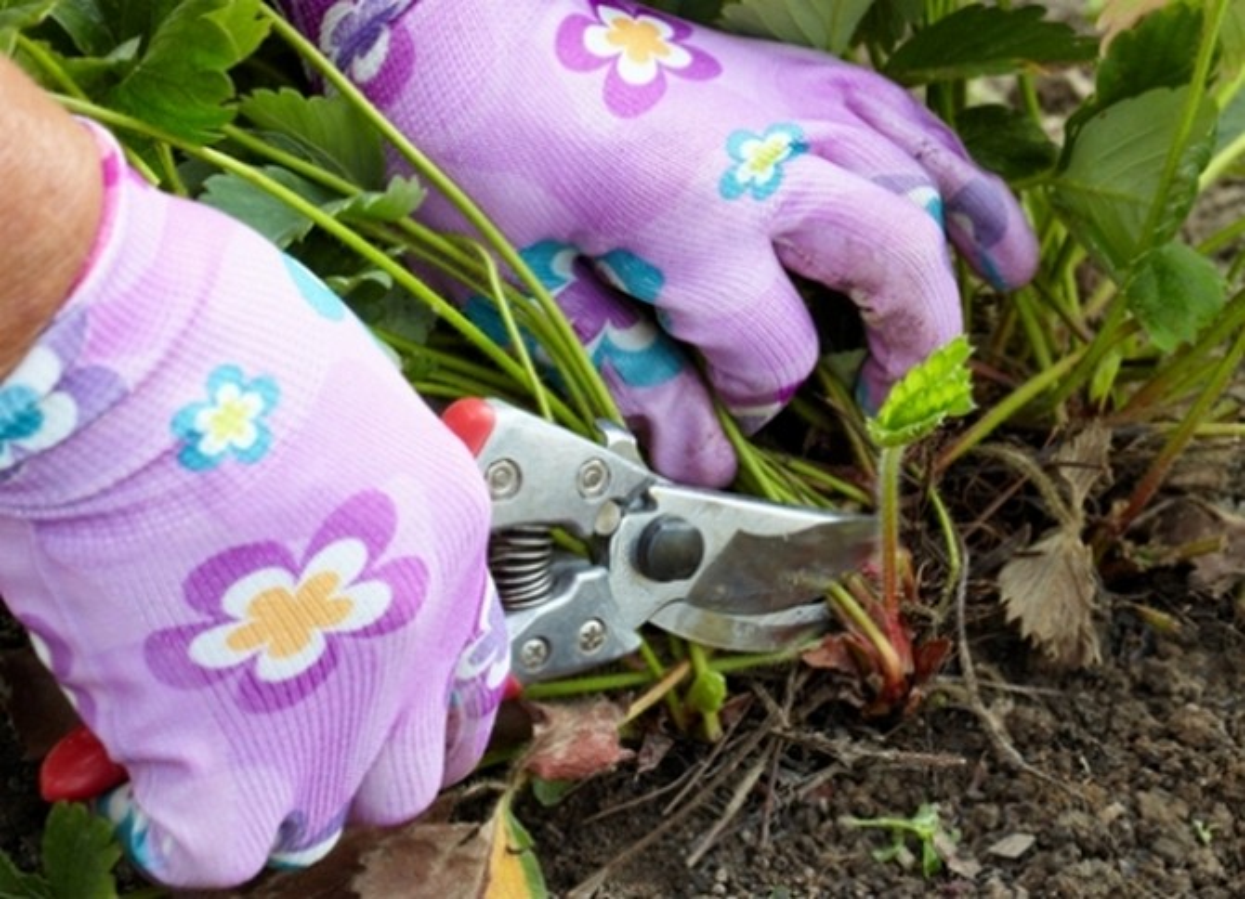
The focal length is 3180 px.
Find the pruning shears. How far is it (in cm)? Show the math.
Location: (612, 569)
Opposite edges: (54, 747), (864, 517)
Span in pixels = √((864 - 54)² + (747 - 517)²) = 842 px
Actual span ≈ 20.4 cm
Distance from the camera = focal length × actual span / span in pixels = 3180 × 20.4 / 842 = 77.0 cm
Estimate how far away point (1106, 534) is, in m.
0.866
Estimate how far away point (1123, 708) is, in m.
0.847
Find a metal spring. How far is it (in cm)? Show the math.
Location: (523, 565)
Opposite edges: (523, 526), (523, 608)
Span in pixels = 608 - 526 = 82 px
Actual span ≈ 2.0 cm
Distance from the camera = focal length × actual span / span in pixels = 3180 × 2.0 / 82 = 77.6 cm
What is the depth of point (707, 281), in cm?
77.9
